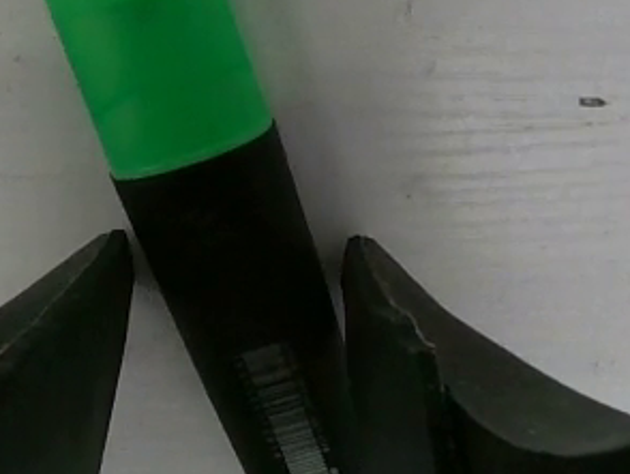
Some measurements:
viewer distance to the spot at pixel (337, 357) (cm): 14.9
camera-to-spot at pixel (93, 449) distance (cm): 12.6
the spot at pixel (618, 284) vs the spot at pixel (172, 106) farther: spot at pixel (618, 284)
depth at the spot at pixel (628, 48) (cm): 13.7
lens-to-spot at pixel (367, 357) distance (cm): 12.6
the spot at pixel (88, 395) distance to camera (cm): 12.2
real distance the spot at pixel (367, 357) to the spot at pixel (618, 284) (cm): 5.6
